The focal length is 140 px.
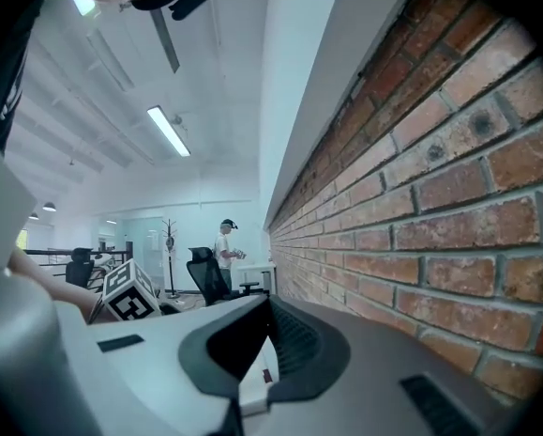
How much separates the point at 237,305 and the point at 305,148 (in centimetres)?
54.9

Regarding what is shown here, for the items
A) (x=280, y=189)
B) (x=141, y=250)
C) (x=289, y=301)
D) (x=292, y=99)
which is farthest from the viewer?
(x=141, y=250)

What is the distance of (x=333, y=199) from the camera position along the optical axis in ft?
1.50

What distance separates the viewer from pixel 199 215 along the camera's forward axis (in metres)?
3.12

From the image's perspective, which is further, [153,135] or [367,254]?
[153,135]

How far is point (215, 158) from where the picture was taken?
3264 millimetres

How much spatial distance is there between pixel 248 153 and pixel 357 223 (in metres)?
3.32

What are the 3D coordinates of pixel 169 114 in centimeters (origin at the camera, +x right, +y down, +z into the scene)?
(-171.5, -179.0, 181.5)

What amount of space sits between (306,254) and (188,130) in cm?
297.8

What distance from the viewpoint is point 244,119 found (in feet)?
7.26

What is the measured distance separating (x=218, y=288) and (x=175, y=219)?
2.46 meters

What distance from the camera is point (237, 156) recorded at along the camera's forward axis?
3.27 metres

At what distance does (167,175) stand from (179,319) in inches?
170.39

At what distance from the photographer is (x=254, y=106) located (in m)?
1.96

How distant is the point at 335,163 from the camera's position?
42.7 cm

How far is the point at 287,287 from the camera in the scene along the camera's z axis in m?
1.26

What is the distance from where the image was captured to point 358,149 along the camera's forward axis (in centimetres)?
31.1

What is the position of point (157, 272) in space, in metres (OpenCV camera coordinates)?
(-2.881, 1.347, 2.838)

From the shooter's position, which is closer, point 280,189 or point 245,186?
point 280,189

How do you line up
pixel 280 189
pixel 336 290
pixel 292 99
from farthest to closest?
pixel 280 189
pixel 336 290
pixel 292 99

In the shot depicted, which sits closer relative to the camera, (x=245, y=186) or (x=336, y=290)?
(x=336, y=290)

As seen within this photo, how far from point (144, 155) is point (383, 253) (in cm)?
461.5

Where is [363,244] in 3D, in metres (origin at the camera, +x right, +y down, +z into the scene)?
(0.229, 0.064, 0.315)
